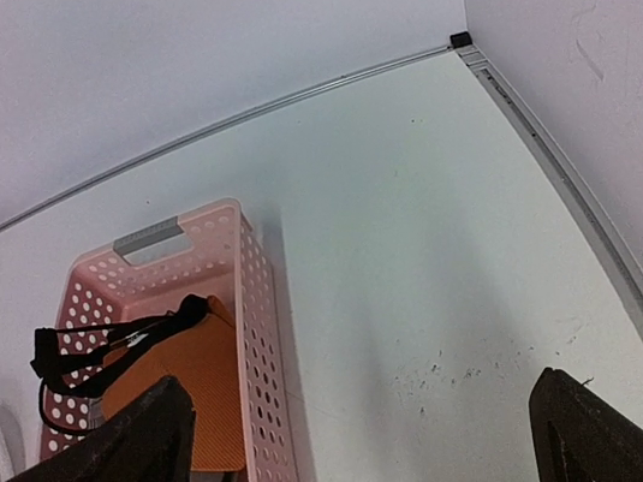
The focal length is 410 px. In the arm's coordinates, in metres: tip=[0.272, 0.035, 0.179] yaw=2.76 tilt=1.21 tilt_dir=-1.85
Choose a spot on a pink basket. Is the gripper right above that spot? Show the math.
Pink basket: at (203, 253)
Spot straight below the gripper: (441, 462)
Gap right in the picture ~ -0.195 m
Gap up in the picture ~ 0.180 m
Picture right, in the arm's axes = (cos(yaw), sin(yaw)) = (cos(2.76), sin(2.76)) = (-0.928, 0.372)
Picture up, in the arm's axes = (-sin(yaw), cos(yaw)) = (-0.372, -0.928)
Move = gap right * picture right + gap up * picture up = -0.195 * (-0.928, 0.372) + 0.180 * (-0.372, -0.928) = (0.114, -0.240) m
New position = tip + move = (0.272, 0.035) + (0.114, -0.240) = (0.386, -0.205) m
Distance to move = sqrt(0.114**2 + (-0.240)**2) = 0.266 m
Lined up (within 0.02 m)? 0.266 >= 0.02, so no
